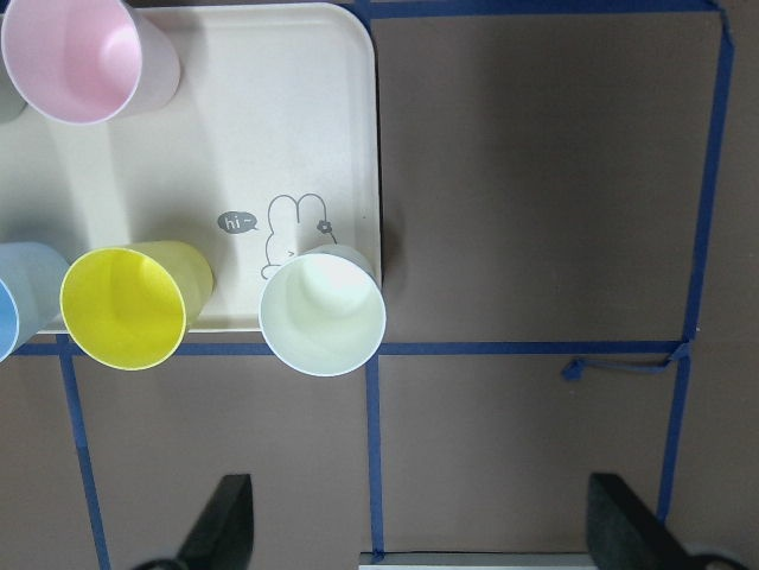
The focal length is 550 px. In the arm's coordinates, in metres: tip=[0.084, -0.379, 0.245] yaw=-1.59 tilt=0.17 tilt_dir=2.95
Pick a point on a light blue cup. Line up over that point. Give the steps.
Light blue cup: pixel (32, 270)
Where the gripper would land: (409, 274)
Gap right in the image: about -0.251 m
Gap up in the image: about 0.014 m
Image right, in the arm's axes = (cos(yaw), sin(yaw)) = (cos(-1.59), sin(-1.59)) = (-0.019, -1.000)
Image up, in the arm's axes = (-sin(yaw), cos(yaw)) = (1.000, -0.019)
Move = gap right * image right + gap up * image up = -0.251 * (-0.019, -1.000) + 0.014 * (1.000, -0.019) = (0.019, 0.251) m
Goal = tip + move = (0.084, -0.379) + (0.019, 0.251) = (0.103, -0.128) m
Distance to move = sqrt(0.019^2 + 0.251^2) = 0.252 m
Lined up to begin with (within 0.02 m)? 0.252 >= 0.02, so no
